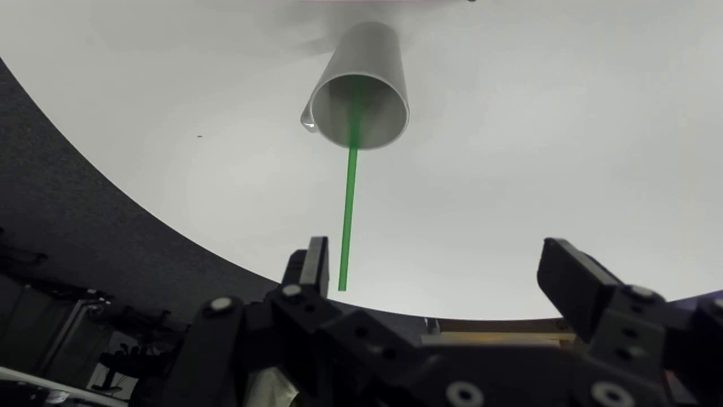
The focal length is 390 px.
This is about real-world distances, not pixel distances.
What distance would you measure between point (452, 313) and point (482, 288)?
146mm

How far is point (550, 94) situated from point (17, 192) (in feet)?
9.600

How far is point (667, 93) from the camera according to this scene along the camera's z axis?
0.399 m

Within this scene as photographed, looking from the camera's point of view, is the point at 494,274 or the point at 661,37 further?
the point at 494,274

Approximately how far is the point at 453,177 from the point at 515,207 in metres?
0.115

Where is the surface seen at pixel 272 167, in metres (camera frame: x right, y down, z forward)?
(-0.123, -0.053, 0.572)

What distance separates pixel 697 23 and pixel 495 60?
169mm

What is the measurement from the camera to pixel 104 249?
2819 mm

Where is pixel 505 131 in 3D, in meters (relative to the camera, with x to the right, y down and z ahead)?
(0.181, -0.086, 0.467)

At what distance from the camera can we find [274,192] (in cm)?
61.9

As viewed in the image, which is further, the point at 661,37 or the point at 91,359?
the point at 91,359

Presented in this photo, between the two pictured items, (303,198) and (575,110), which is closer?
(575,110)

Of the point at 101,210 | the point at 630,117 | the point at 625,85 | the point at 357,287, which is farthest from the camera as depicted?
the point at 101,210

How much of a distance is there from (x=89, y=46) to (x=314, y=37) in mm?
266

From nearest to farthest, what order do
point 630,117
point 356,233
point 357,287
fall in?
point 630,117
point 356,233
point 357,287

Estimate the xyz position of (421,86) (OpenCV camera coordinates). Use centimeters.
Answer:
(7.4, -13.0, 43.3)

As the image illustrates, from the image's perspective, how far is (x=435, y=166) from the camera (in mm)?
530

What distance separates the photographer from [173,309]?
3717mm

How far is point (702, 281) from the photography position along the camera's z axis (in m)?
0.669

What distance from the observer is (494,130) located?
0.467 metres

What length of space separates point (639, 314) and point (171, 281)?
3498mm

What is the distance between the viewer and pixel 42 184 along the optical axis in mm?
2208

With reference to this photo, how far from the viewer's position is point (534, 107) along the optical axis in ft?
1.423
